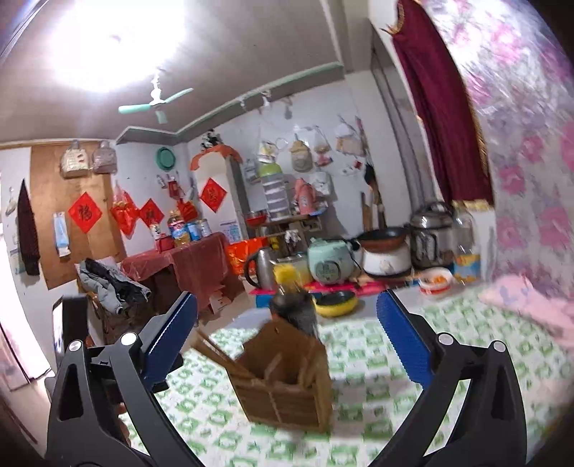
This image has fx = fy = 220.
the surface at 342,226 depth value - 2.54 meters
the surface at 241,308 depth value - 2.08 meters
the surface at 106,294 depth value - 1.29 meters
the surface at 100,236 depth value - 1.76 meters
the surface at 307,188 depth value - 2.22 meters
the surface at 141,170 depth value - 2.39 meters
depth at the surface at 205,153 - 2.54 meters
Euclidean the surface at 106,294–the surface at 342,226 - 2.53 meters
